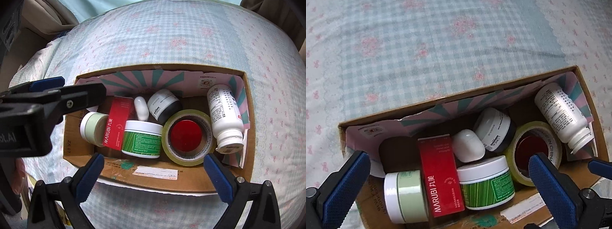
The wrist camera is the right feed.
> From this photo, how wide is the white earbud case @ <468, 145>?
1.5 in
